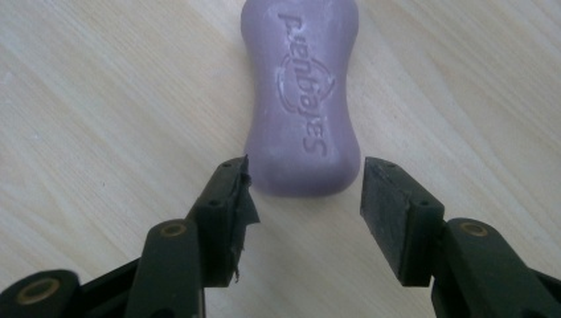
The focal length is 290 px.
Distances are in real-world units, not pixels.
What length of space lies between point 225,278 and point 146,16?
0.14 meters

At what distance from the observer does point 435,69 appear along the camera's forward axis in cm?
14.9

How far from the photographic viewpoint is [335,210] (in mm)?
153

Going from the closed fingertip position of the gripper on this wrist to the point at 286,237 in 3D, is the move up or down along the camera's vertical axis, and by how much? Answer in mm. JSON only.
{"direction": "down", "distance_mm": 36}

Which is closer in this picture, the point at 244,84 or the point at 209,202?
the point at 209,202

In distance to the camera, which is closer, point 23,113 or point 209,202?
point 209,202

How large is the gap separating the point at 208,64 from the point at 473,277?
14.1 centimetres

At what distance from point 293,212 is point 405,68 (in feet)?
0.32

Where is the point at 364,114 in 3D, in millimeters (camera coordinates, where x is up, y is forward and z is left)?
(23, 151, -44)

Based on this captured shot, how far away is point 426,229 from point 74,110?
17.2cm

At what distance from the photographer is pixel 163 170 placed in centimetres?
15.2

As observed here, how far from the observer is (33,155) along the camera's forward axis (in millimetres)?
153

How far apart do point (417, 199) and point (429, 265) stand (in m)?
0.02

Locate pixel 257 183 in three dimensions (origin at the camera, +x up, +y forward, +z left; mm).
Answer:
(-11, 125, 10)

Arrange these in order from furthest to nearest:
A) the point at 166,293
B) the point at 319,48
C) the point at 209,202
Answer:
the point at 319,48 → the point at 209,202 → the point at 166,293

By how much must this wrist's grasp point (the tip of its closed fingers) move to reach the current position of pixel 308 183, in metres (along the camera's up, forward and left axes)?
(-0.004, 0.008, -0.003)

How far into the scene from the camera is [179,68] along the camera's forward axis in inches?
5.91

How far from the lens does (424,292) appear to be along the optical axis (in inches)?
6.08

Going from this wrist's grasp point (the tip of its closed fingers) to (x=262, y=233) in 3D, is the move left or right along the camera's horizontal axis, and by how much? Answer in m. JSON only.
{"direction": "left", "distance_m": 0.018}

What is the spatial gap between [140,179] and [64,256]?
60 mm

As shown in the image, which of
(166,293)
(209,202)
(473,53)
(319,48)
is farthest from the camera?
(473,53)

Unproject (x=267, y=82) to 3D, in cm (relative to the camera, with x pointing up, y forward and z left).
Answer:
(3.1, 11.8, 0.5)

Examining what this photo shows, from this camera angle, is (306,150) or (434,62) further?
(434,62)

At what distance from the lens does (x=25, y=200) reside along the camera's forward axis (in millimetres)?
154

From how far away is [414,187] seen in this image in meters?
0.08

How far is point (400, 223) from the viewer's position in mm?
76

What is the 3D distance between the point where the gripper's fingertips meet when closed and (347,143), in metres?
0.03
